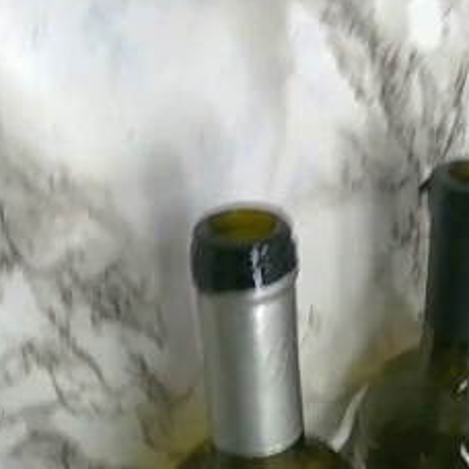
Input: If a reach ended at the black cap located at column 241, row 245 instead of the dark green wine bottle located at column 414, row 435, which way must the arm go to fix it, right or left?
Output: Right
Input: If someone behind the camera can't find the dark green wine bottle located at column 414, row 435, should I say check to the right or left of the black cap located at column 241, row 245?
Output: Right
